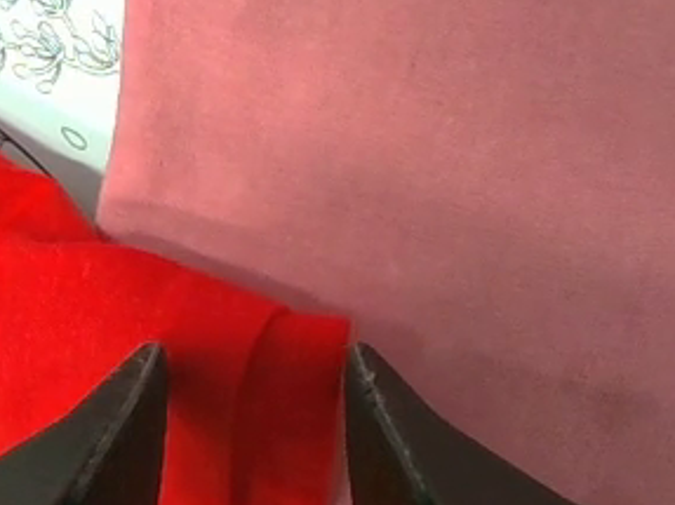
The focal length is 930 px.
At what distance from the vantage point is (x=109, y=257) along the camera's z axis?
0.167 m

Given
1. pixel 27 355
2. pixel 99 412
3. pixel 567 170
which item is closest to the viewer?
pixel 99 412

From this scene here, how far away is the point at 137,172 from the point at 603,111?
83mm

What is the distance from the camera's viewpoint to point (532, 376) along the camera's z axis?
0.508ft

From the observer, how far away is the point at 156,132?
6.67 inches

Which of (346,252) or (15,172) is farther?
(15,172)

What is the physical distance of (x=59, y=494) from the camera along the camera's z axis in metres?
0.084

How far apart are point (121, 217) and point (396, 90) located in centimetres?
5.8

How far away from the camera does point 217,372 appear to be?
0.161 m

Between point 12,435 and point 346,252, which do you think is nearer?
point 346,252

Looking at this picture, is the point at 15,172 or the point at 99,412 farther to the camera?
the point at 15,172

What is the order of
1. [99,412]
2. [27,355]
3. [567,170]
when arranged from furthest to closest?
[27,355] → [567,170] → [99,412]

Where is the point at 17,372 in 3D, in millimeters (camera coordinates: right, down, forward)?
(-62, 23, 175)

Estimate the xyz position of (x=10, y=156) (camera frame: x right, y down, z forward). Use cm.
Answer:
(-7.5, -2.2, 20.7)

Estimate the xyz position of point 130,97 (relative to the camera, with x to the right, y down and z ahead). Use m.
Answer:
(-0.039, -0.029, 0.170)

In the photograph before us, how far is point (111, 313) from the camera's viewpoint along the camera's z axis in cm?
16.5

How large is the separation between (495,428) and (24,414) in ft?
0.296

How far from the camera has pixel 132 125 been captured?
171 millimetres

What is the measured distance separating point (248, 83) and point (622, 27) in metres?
0.062

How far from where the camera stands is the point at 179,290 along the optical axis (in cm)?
16.4

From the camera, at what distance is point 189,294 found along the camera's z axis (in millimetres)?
164

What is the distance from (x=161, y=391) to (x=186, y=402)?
2.5 centimetres

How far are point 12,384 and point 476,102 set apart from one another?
0.337 ft
